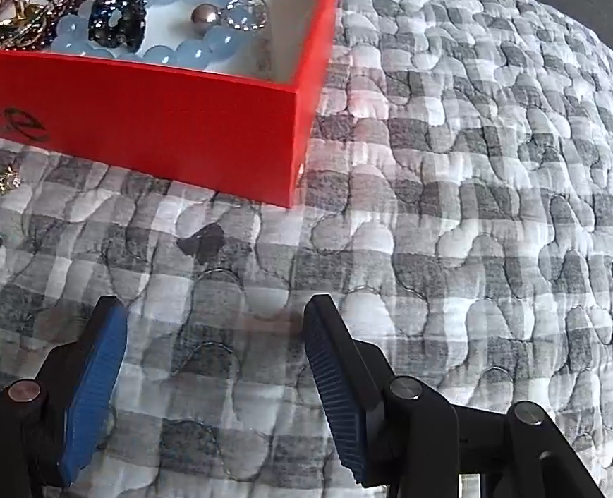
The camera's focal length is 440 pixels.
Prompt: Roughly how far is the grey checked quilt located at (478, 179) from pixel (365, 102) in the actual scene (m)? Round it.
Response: 0.06 m

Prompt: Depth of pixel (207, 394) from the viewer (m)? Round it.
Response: 0.12 m

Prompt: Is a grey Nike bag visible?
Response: No

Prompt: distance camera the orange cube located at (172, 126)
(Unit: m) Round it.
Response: No orange cube in view

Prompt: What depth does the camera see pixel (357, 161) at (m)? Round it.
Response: 0.17 m

